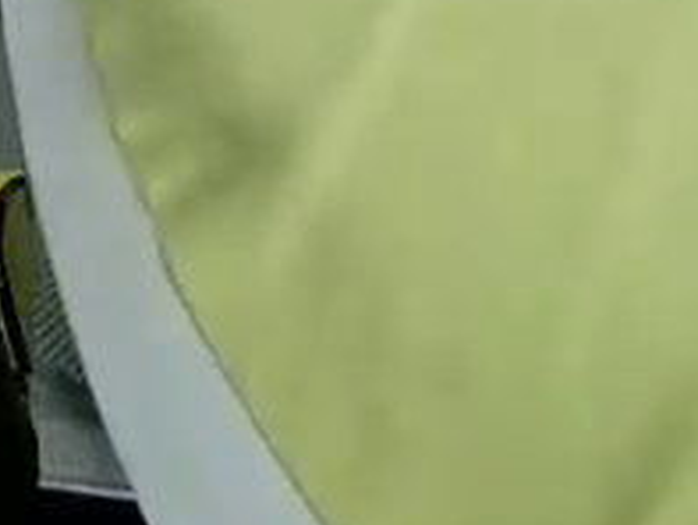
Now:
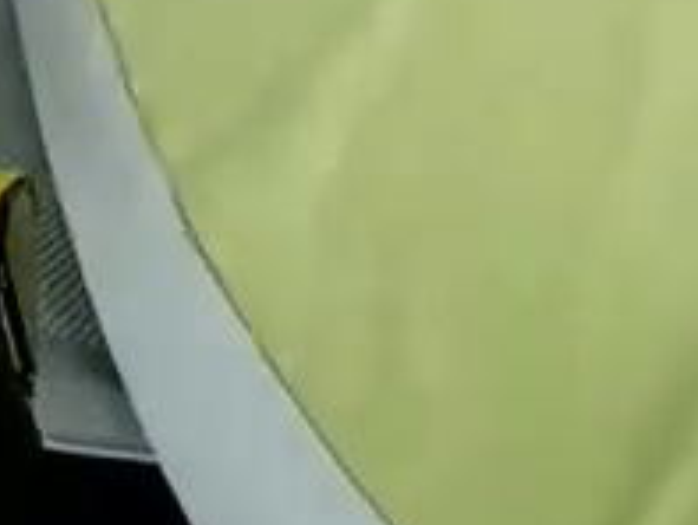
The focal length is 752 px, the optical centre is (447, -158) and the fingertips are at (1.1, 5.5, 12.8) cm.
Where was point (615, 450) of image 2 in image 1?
[596, 493]
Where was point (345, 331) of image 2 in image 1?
[327, 374]
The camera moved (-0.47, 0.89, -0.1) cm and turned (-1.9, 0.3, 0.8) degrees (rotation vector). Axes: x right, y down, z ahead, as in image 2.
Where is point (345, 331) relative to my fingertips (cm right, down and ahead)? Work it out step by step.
In image 1: (327, 374)
Lens distortion: too large to triangulate
Depth by eye ~ 16.4 cm
Right of the camera ~ -2.7 cm
Down from the camera ~ 12.7 cm
From the fingertips = (right, down, depth) - fingertips = (-2.7, 12.7, 16.4) - (1.1, 5.5, 12.8) = (-3.8, 7.2, 3.6) cm
Would closing now pinch that exact spot? no
